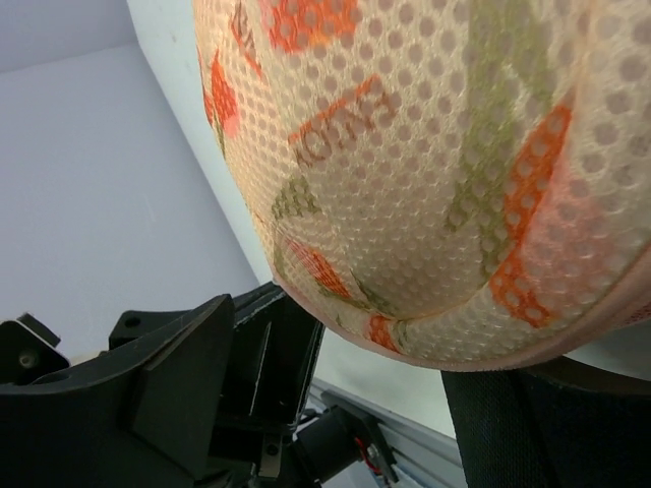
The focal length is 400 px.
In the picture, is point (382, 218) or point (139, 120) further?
point (139, 120)

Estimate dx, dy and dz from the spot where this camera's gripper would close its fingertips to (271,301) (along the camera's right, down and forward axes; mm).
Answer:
(-29, 6, 36)

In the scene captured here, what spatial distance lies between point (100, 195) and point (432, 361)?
0.790 m

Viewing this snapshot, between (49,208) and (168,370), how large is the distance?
0.765 metres

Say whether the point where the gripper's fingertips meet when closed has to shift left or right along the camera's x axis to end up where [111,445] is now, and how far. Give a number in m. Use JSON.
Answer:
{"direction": "left", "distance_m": 0.037}

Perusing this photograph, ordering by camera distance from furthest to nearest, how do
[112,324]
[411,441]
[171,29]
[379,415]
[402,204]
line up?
[112,324] > [171,29] > [379,415] > [411,441] > [402,204]

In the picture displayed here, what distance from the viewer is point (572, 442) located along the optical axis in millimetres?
62

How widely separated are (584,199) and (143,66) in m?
0.935

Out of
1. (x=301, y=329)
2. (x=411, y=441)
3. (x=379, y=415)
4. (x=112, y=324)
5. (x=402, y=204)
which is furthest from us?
(x=112, y=324)

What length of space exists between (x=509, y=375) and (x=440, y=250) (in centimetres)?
4.0

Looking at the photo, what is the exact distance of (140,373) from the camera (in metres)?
0.079

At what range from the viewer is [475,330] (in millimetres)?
64

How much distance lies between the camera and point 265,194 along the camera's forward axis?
0.278 feet

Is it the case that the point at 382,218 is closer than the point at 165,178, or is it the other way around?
the point at 382,218

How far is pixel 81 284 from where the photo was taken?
0.678 m

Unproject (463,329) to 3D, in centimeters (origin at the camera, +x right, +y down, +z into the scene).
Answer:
(2.1, 1.3, 6.6)

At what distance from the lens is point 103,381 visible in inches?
2.74

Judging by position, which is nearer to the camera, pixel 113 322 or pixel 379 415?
pixel 379 415

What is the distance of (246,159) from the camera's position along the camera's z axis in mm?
84

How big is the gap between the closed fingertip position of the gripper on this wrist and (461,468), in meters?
0.184

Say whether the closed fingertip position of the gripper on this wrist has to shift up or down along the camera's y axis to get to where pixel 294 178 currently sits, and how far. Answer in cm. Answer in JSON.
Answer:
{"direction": "up", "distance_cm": 3.1}

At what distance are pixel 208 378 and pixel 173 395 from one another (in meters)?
0.025

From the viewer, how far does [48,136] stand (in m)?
0.717

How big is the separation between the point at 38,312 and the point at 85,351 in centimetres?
10.0

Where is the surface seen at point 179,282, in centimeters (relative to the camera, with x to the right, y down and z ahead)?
(-28.4, 5.7, 72.2)

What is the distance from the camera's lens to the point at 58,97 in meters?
0.738

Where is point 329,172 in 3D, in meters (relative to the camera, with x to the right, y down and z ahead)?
(-0.001, -0.013, 0.066)
